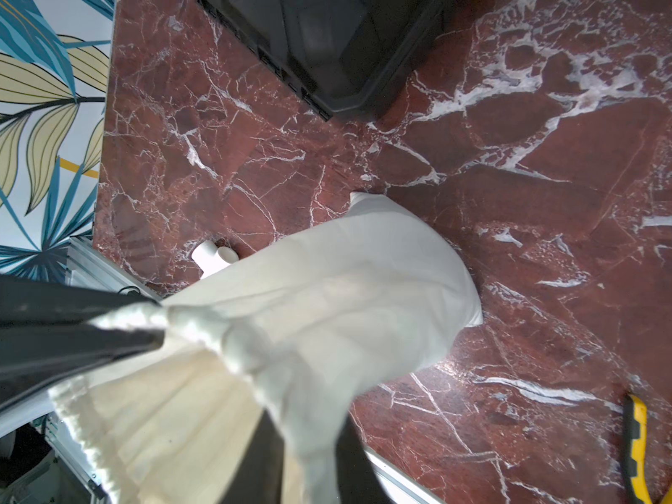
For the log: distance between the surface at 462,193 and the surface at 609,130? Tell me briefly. Around 12.0 centimetres.
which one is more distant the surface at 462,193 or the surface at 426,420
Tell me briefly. The surface at 426,420.
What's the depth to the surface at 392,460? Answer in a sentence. It's 39.2 centimetres away.
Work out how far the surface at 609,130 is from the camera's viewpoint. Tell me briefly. Roughly 27.6 centimetres.
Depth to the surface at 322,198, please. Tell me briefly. About 36.5 centimetres from the camera.
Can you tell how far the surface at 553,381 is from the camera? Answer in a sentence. Its depth is about 32.0 centimetres.
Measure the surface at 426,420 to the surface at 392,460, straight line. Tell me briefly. Estimated: 7.8 centimetres.
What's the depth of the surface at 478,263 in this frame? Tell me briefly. 32.4 centimetres, roughly.
